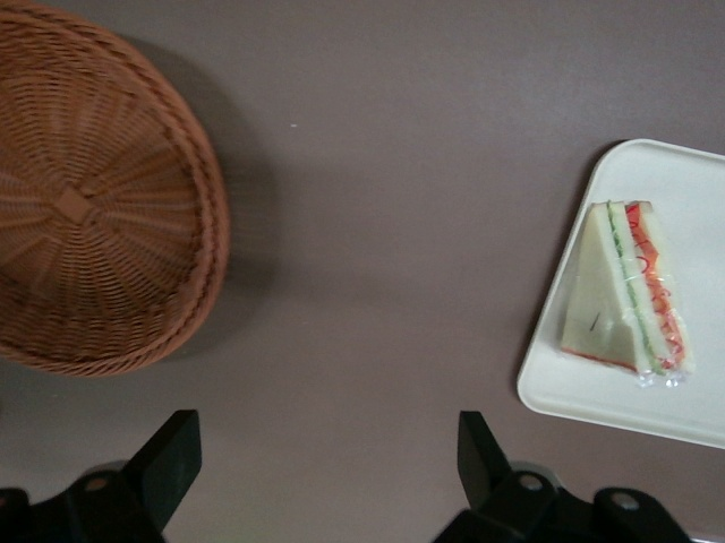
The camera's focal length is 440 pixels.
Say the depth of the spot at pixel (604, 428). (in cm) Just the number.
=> 44.8
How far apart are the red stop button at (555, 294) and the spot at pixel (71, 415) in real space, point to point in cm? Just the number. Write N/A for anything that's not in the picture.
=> N/A
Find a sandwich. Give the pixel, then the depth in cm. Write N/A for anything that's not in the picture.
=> (627, 290), 31.7 centimeters
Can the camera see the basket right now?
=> yes
